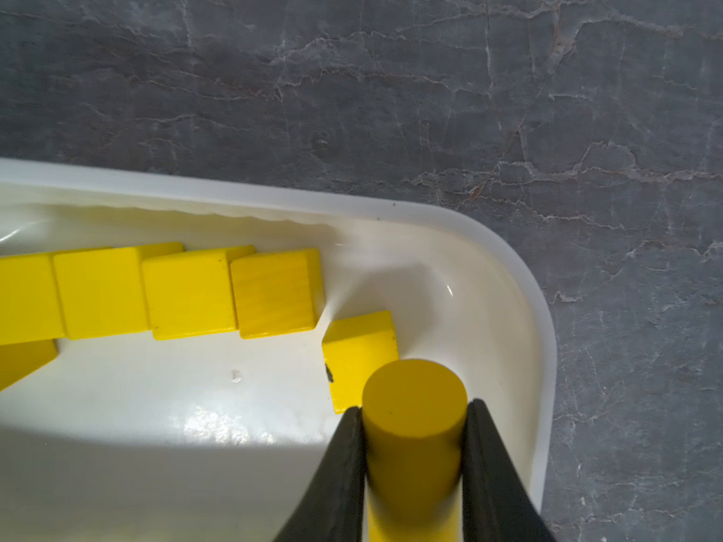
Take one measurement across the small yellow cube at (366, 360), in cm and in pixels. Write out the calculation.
Actual size ≈ 3.0 cm
Edges: (326, 369), (398, 354)
Size in the image = √((398 - 326)² + (369 - 354)²) = 74 px
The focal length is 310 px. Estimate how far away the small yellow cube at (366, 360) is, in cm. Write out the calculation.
Distance = focal length · actual size / size in the image = 310 · 3.0 / 74 = 12.6 cm
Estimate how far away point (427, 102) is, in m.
0.16
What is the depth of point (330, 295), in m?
0.16
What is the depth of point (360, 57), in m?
0.15
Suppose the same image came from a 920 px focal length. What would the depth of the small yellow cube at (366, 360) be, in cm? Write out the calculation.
Distance = focal length · actual size / size in the image = 920 · 3.0 / 74 = 37.3 cm
